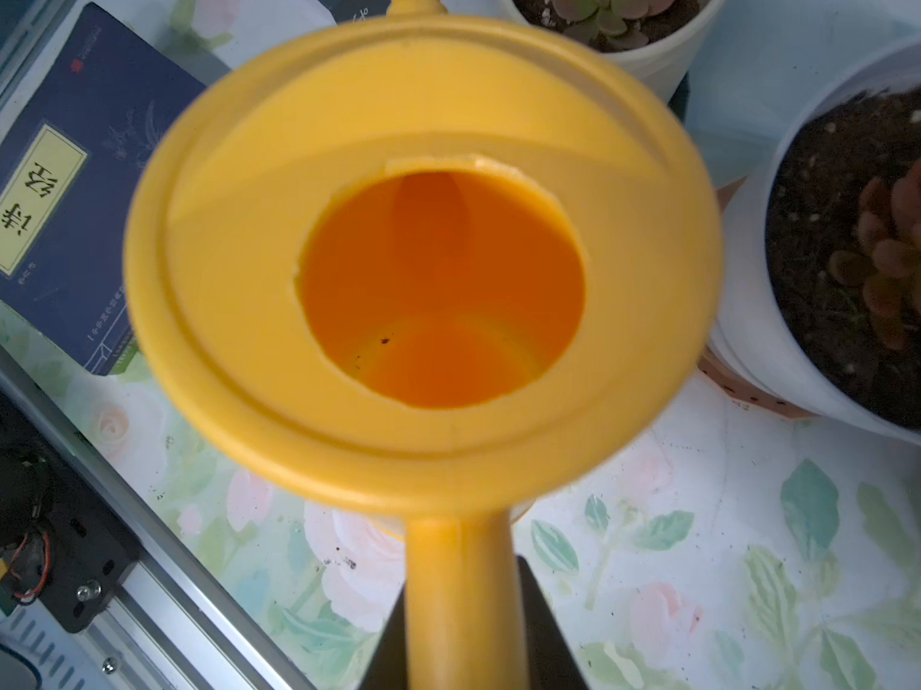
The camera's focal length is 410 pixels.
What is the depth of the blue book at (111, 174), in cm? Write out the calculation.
Physical size ≈ 18.3 cm
Opposite edges: (25, 317), (177, 66)
Apparent size = √((177 − 25)² + (317 − 66)²) = 293 px
Depth = focal length × physical size / apparent size = 410 × 18.3 / 293 = 25.6 cm
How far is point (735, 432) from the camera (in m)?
0.243
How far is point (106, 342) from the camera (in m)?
0.262
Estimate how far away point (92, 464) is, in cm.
29.8
